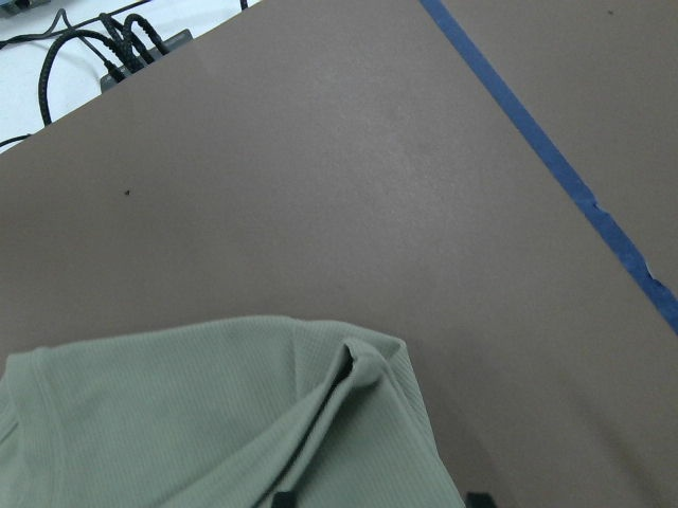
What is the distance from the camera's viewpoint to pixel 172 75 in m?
0.317

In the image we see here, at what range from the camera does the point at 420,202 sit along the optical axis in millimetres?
261

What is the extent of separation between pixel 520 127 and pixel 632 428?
0.509 ft

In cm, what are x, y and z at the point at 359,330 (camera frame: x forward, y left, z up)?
(24.1, -0.9, -3.9)

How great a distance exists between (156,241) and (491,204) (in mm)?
188

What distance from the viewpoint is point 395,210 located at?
0.262 m

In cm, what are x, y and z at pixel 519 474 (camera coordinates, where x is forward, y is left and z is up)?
(21.5, -7.9, -9.8)

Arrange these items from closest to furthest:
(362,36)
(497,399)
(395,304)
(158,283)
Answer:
(497,399) < (395,304) < (158,283) < (362,36)

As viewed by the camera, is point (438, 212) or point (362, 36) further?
point (362, 36)

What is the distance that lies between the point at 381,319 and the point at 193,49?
21.7cm

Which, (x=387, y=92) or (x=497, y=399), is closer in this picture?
(x=497, y=399)

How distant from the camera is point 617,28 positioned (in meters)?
0.269

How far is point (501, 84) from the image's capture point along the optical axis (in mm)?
272

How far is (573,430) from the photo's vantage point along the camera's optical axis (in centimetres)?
21.6

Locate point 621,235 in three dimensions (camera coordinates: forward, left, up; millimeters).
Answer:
(237, -136, 8)

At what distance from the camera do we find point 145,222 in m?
0.289

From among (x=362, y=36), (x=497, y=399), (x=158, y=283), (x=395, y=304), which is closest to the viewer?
(x=497, y=399)

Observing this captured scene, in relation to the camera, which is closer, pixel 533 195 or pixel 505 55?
pixel 533 195

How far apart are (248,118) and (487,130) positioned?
0.459 ft

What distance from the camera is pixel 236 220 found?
10.95 inches

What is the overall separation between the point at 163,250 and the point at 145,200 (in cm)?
3.6

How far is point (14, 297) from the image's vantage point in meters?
0.291

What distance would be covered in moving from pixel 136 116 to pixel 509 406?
275 mm
